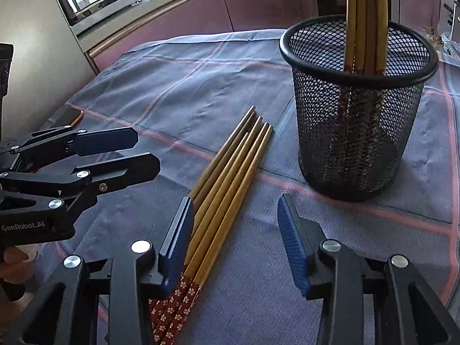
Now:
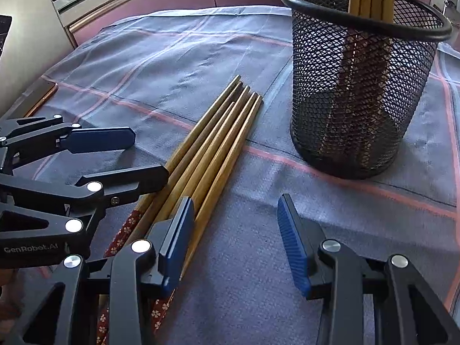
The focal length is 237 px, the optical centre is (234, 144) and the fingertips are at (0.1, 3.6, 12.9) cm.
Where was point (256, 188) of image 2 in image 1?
[267, 212]
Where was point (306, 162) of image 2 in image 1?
[312, 188]
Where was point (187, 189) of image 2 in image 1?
[207, 215]
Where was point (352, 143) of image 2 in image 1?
[351, 171]
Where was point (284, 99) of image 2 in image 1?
[293, 127]
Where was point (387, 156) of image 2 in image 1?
[385, 180]
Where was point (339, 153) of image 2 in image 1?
[341, 179]
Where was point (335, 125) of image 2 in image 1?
[335, 155]
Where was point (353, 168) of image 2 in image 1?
[353, 192]
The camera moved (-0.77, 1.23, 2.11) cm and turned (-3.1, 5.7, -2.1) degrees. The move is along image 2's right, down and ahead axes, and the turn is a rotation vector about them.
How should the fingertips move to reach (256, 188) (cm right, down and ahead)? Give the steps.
Match in image 1: (267, 212)
Lens distortion: small
Corrected for the turn = (267, 212) rotated by (3.1, -5.7, 2.1) degrees = (241, 199)
Parallax in x = 241 − 256 = -15 px
Pixels from centre = 241 − 234 = 7 px
Depth = (focal length × move right − pixels from centre × move ahead) ÷ parallax = (237 × (-0.77) − 7 × 2.11) ÷ (-15) = (-182.49 − 14.77) ÷ (-15) = -197.26 ÷ (-15) = 13.2 cm
Right of the camera = (x − centre x) × depth ÷ focal length = (256 − 234) × 13.2 ÷ 237 = 1.2 cm
Down from the camera = (y − centre y) × depth ÷ focal length = (188 − 144) × 13.2 ÷ 237 = 2.5 cm
From the fingertips = (right, down, depth) − fingertips = (1.2, 2.5, 13.2) − (0.1, 3.6, 12.9) = (1.1, -1.1, 0.3) cm
Is that point where the fingertips would close? maybe
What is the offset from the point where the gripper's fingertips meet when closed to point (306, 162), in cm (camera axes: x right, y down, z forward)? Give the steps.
Match in image 1: (312, 188)
Lens distortion: small
Corrected for the turn = (312, 188) rotated by (3.1, -5.7, 2.1) degrees = (285, 176)
Parallax in x = 285 − 306 = -21 px
Pixels from centre = 285 − 234 = 51 px
Depth = (focal length × move right − pixels from centre × move ahead) ÷ parallax = (237 × (-0.77) − 51 × 2.11) ÷ (-21) = (-182.49 − 107.61) ÷ (-21) = -290.1 ÷ (-21) = 13.8 cm
Right of the camera ≈ 4.4 cm
Down from the camera ≈ 1.1 cm
From the fingertips = (right, down, depth) − fingertips = (4.4, 1.1, 13.8) − (0.1, 3.6, 12.9) = (4.3, -2.5, 0.9) cm
Is that point where the fingertips would close? no
